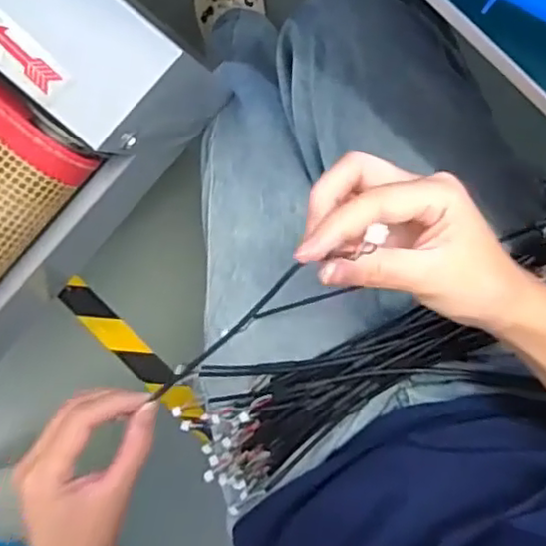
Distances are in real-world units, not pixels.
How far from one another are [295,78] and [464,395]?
0.896ft

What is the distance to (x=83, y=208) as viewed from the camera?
1.617 ft

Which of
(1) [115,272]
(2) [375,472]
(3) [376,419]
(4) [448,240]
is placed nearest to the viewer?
(4) [448,240]

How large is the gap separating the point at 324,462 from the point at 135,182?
26.4 cm

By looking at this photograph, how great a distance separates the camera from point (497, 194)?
44.6 centimetres

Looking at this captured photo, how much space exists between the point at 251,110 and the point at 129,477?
0.304 meters

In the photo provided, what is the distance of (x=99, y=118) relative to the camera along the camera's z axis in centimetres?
40.7

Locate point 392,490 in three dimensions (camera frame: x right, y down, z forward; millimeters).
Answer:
(76, 128, 413)

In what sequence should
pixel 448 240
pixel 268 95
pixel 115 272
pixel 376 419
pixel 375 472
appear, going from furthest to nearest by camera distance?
1. pixel 115 272
2. pixel 268 95
3. pixel 376 419
4. pixel 375 472
5. pixel 448 240

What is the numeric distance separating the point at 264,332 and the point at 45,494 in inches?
7.32

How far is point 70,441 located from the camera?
1.291 feet

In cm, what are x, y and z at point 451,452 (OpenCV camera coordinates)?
(11.1, 10.6, 40.0)

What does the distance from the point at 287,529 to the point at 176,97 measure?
30.2 centimetres

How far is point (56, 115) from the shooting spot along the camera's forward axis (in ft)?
1.342

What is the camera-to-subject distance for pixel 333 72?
0.447 meters

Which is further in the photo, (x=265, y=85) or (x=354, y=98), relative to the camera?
(x=265, y=85)

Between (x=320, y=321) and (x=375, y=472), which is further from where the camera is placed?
(x=320, y=321)

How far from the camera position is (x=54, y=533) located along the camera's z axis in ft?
1.296

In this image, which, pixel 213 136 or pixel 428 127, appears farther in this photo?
pixel 213 136

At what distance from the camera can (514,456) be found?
1.260ft

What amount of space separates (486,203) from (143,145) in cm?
26.5

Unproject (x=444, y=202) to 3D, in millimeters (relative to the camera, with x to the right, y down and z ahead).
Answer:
(78, -32, 274)

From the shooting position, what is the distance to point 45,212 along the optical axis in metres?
0.461
